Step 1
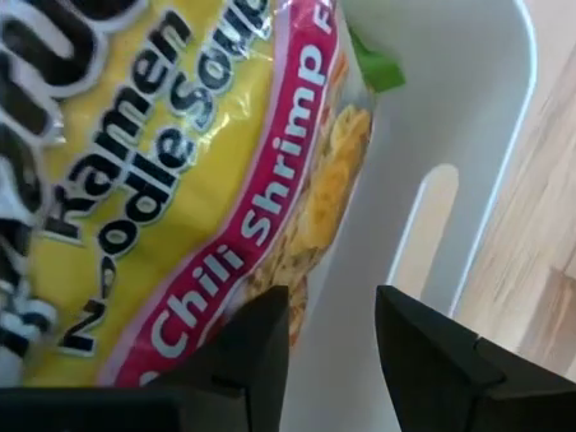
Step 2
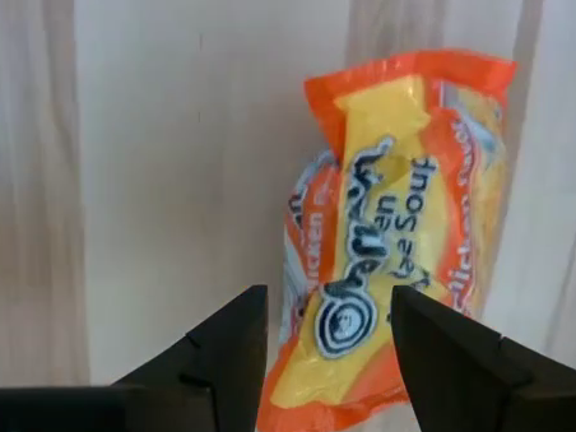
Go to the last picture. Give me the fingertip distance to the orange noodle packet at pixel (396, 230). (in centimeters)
3.7 cm
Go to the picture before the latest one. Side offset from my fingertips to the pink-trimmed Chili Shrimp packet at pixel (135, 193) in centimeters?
3.6 cm left
